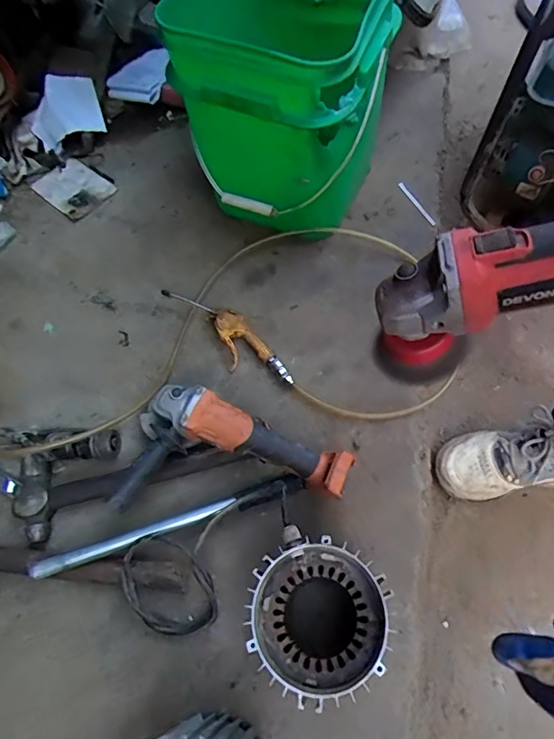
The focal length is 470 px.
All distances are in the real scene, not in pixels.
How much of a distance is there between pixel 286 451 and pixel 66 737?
0.392 m

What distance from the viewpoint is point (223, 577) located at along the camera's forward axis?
1.957 feet

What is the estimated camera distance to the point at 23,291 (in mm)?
708

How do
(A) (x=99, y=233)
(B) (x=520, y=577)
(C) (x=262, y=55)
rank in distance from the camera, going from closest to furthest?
(C) (x=262, y=55)
(B) (x=520, y=577)
(A) (x=99, y=233)

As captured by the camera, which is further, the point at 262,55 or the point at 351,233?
the point at 351,233

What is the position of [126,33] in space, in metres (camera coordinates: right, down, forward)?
(-0.211, -0.470, 0.655)

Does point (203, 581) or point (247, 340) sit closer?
point (203, 581)

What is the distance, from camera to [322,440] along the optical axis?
68.2 cm

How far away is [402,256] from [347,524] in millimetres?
436

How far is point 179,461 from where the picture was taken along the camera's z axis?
2.083 ft

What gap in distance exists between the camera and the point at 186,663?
54.8 centimetres

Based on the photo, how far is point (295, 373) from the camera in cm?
71.9

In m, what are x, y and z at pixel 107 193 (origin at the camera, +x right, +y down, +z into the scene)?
(-0.275, -0.284, 0.756)

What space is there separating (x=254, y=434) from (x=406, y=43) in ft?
2.516

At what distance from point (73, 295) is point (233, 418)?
332mm

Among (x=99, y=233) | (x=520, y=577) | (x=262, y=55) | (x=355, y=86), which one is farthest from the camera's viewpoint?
(x=99, y=233)

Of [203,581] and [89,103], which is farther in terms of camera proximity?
[89,103]

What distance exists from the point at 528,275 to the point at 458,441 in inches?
17.38

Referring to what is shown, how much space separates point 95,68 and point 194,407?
19.50 inches

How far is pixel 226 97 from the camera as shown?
1.881 ft

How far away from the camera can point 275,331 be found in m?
0.755

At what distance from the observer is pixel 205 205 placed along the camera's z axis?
786 mm

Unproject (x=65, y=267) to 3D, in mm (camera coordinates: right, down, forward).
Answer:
(-324, -156, 717)
